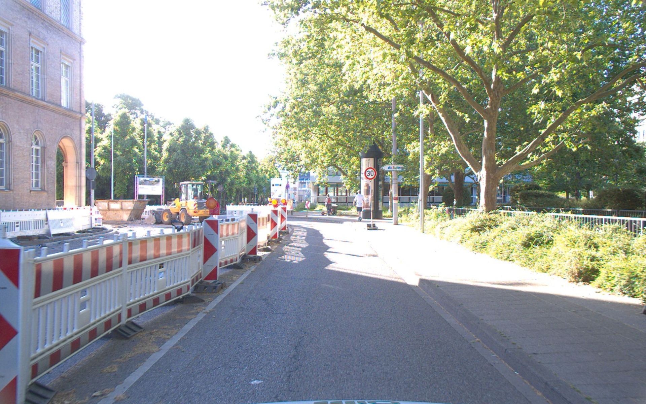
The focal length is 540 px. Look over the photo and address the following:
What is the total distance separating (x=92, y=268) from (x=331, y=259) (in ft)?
32.4

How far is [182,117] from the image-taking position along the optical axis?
184ft

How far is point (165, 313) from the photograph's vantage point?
738cm

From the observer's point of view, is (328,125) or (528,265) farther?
(328,125)

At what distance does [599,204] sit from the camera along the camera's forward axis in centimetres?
2370

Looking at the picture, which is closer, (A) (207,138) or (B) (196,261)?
(B) (196,261)

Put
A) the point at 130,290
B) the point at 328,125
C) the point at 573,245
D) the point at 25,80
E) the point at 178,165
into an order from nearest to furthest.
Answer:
the point at 130,290 → the point at 573,245 → the point at 25,80 → the point at 328,125 → the point at 178,165

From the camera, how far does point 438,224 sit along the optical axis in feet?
72.4

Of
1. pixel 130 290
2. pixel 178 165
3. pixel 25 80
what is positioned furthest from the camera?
pixel 178 165

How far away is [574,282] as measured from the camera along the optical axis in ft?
30.1

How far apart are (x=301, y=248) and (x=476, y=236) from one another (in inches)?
219

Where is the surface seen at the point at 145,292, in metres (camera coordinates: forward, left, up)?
(6.71, 2.26, -1.10)

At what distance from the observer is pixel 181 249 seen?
7.83 m

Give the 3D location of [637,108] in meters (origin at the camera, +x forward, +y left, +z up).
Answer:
(24.05, -13.71, 3.81)

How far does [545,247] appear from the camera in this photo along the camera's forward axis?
11.3 m

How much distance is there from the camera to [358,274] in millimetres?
11840

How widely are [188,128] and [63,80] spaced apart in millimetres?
26260

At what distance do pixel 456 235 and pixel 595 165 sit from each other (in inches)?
540

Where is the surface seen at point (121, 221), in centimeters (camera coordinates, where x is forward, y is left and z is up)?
(4060, 1544, -161)

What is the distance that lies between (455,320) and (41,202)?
24.8 metres

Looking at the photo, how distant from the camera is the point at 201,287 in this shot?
361 inches

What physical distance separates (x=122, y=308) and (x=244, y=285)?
12.9ft
